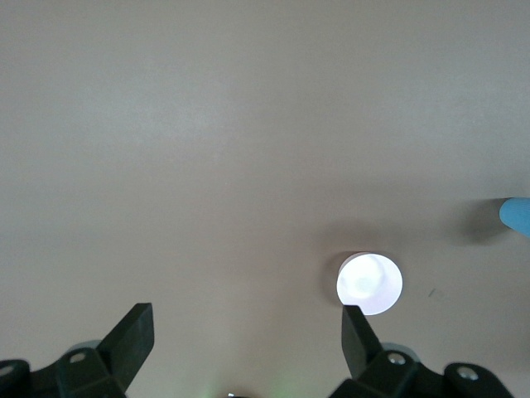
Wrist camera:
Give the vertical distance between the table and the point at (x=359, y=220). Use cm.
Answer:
0.0
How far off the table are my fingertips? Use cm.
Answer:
43.4
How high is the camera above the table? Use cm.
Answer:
58.5
